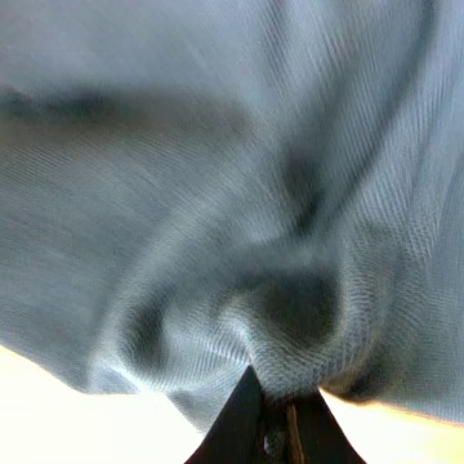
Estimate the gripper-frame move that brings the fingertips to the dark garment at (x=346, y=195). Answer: 0.022 m right, 0.027 m up and 0.050 m forward from the fingertips.
